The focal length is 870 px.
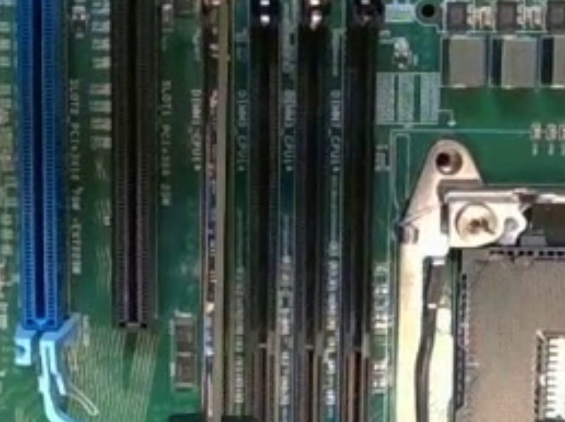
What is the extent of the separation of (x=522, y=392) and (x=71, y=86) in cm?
12.0

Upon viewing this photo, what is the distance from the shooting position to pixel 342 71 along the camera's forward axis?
7.44 inches

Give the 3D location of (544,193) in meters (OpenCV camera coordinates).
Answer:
(0.054, -0.004, 0.193)

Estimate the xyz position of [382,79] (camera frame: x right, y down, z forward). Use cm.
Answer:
(2.1, -2.9, 19.1)

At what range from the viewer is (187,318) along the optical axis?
19.9 cm

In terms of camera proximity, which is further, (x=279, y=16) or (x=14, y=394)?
(x=14, y=394)

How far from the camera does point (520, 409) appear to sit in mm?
204

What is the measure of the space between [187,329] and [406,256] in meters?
0.05

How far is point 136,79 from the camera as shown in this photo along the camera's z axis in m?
0.18

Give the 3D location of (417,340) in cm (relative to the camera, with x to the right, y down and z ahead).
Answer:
(2.9, 2.8, 20.1)

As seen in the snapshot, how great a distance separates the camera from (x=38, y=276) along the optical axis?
0.616 ft

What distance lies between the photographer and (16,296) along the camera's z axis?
0.20 meters

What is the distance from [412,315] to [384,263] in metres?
0.01

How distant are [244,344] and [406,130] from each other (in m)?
0.06

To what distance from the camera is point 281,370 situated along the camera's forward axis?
0.20m

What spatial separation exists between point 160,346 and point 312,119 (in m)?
0.06

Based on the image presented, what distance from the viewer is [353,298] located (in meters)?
0.20

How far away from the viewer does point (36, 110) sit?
18.1cm
